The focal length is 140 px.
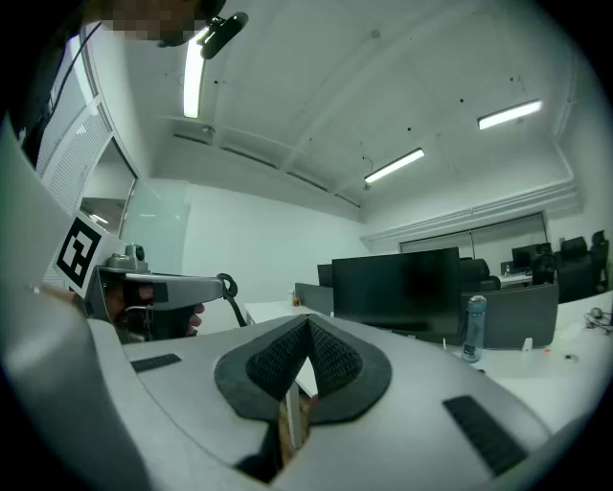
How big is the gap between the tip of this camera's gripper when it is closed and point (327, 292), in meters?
1.18

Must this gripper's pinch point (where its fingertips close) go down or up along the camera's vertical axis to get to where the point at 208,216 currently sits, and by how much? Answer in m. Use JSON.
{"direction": "up", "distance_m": 0.497}

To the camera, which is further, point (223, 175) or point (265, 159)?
point (265, 159)

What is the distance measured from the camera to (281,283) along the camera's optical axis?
2486mm

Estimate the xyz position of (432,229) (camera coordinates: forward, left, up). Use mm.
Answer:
(2567, -2695, 301)

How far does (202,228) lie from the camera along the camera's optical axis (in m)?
1.97

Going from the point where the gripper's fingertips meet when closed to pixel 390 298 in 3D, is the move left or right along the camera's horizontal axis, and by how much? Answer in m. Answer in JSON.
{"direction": "right", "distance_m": 0.377}

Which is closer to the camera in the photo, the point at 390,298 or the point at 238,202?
the point at 390,298

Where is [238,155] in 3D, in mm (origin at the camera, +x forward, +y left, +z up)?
(2488, 1420, 1771)

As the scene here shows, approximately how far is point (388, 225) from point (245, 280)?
360.9cm

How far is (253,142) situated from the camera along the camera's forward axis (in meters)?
2.52

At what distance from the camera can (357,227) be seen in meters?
4.07

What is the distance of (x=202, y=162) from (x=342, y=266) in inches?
119.59

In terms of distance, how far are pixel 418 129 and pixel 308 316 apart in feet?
10.86

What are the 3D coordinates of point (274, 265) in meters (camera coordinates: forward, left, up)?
(2.496, 0.600, -0.382)

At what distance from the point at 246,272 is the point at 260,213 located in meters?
1.10

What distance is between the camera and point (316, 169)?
329.1 centimetres

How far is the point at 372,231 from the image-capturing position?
4.04 meters

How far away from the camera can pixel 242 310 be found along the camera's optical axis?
2034 mm

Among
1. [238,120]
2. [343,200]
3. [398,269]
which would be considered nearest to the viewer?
[398,269]

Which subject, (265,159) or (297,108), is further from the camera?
(265,159)

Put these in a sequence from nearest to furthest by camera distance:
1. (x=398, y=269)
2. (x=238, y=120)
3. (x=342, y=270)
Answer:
1. (x=398, y=269)
2. (x=342, y=270)
3. (x=238, y=120)

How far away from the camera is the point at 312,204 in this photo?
336.2 centimetres

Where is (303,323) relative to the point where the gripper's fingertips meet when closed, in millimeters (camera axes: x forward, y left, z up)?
(-8, -3, -6)

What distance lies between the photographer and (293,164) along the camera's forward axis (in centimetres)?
317.3

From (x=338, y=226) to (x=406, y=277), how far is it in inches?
124.16

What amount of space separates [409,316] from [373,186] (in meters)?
3.88
